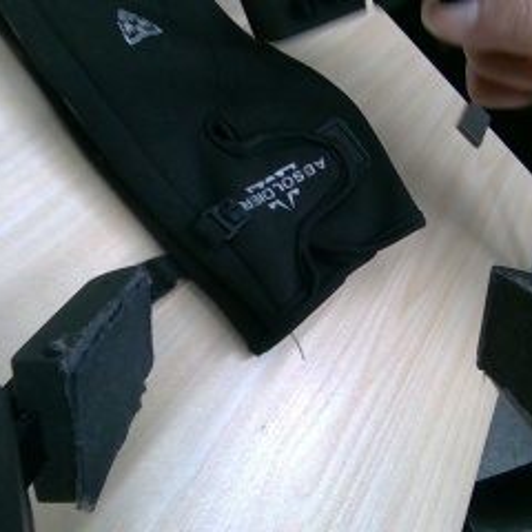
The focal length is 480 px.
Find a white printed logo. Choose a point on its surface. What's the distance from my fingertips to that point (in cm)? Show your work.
Where the fingertips would meet: at (316, 297), depth ≈ 11.4 cm
White printed logo: at (275, 191), depth ≈ 19.4 cm
Ahead = object depth − fingertip depth = 19.4 − 11.4 = 8.0 cm
Right of the fingertips ≈ -0.9 cm
Down from the fingertips ≈ -3.7 cm
Distance = √(ahead² + right² + down²) = √(8.0² + (-0.9)² + (-3.7)²) = 8.9 cm
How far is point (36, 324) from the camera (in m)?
0.142
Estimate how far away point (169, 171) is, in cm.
17.8
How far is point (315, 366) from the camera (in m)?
0.186
